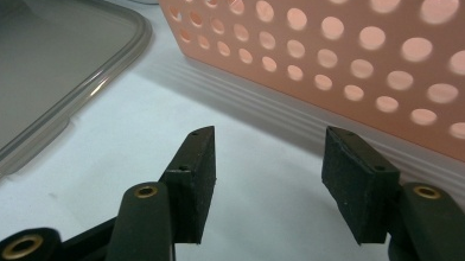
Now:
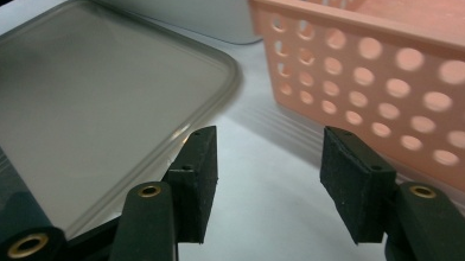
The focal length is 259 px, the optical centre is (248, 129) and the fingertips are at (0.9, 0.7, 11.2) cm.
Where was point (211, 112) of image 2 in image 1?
[118, 69]
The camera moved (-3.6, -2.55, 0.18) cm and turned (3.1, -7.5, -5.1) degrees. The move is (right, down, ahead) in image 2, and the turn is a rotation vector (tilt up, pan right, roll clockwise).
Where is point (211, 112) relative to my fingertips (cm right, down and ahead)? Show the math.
Same point in image 1: (118, 69)
Lens distortion: small
Without the rotation = (118, 69) rotated by (-3.1, 7.5, 5.1) degrees = (164, 77)
Shift in x = 164 - 211 = -47 px
Pixels from centre = 164 - 248 = -84 px
Depth = (focal length * move right - pixels from centre * move ahead) / shift = (259 * (-3.6) - (-84) * 0.18) / (-47) = (-932.4 - (-15.12)) / (-47) = -917.28 / (-47) = 19.5 cm
Right of the camera = (x - centre x) * depth / focal length = (211 - 248) * 19.5 / 259 = -2.8 cm
Down from the camera = (y - centre y) * depth / focal length = (112 - 129) * 19.5 / 259 = -1.3 cm
Offset = (right, down, depth) - fingertips = (-2.8, -1.3, 19.5) - (0.9, 0.7, 11.2) = (-3.7, -2.0, 8.3) cm
If I closed now, would that point be between the fingertips? no
